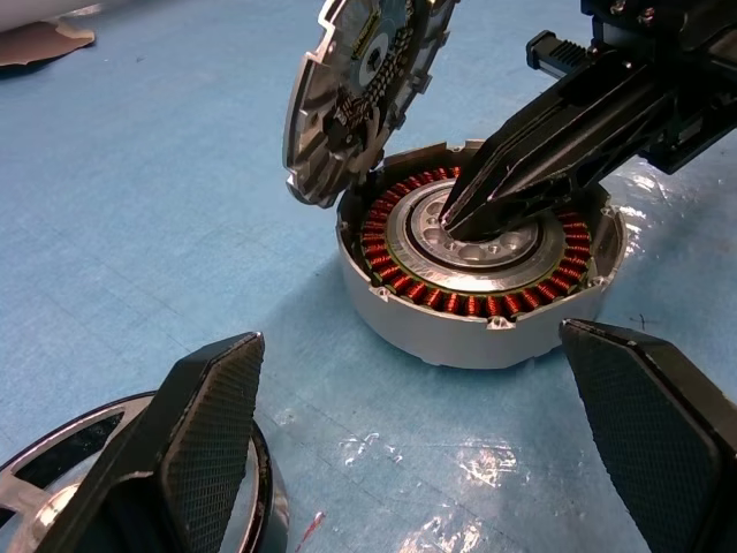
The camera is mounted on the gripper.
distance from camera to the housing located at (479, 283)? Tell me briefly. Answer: It's roughly 137 mm from the lens.
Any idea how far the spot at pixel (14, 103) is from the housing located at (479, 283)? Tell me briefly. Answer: Around 327 mm, point to point.
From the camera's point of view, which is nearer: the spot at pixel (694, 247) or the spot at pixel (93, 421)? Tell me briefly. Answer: The spot at pixel (93, 421).
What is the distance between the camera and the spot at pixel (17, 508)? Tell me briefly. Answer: 119 mm.
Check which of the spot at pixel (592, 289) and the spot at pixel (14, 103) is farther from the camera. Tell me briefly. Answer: It would be the spot at pixel (14, 103).
